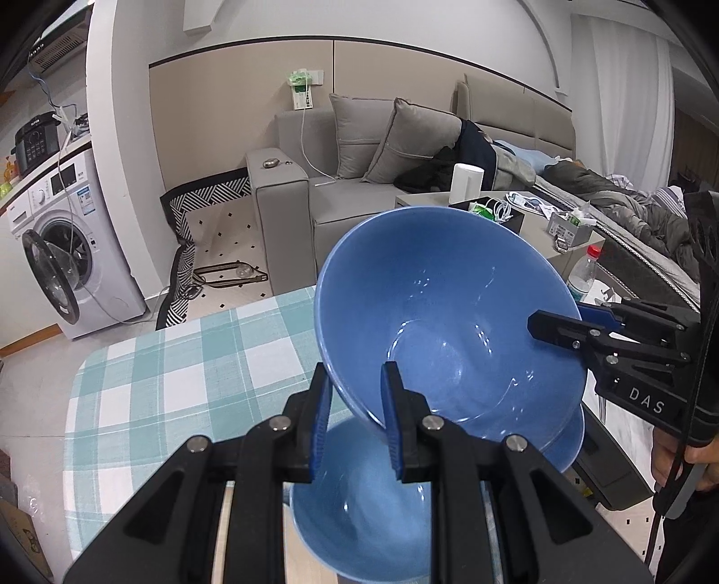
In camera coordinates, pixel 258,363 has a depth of 390 mm.
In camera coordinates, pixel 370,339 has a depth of 176 mm.
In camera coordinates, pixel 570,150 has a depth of 2059 mm.
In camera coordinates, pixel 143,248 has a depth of 916 mm.
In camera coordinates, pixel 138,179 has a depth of 845 mm.
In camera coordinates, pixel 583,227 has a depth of 585 mm.
